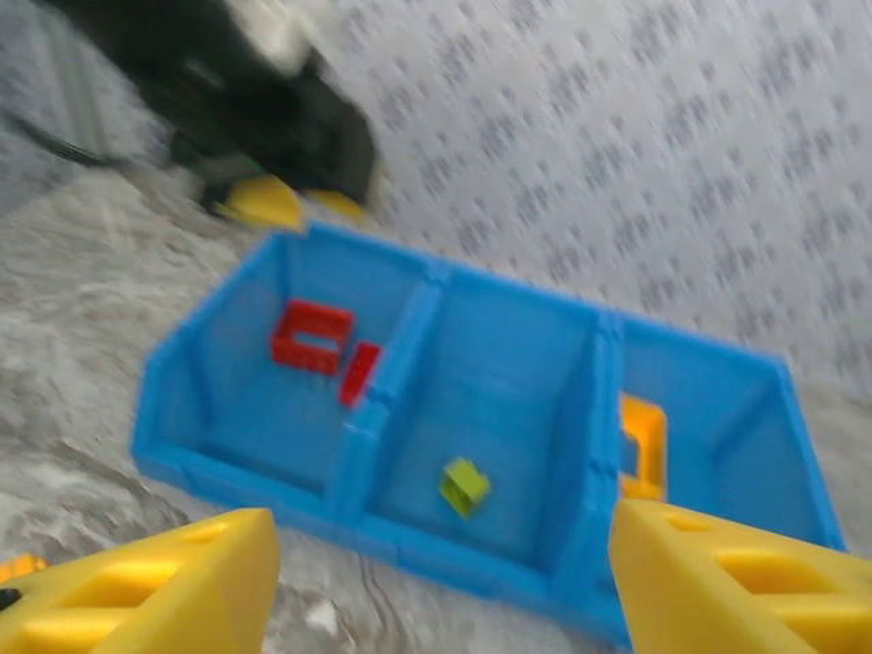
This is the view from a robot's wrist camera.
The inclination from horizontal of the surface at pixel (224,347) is 88 degrees.
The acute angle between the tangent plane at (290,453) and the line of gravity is 90 degrees.
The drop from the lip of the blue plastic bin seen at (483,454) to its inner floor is 11.0cm.
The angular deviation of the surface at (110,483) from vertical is 90 degrees.
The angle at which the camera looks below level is 42 degrees.
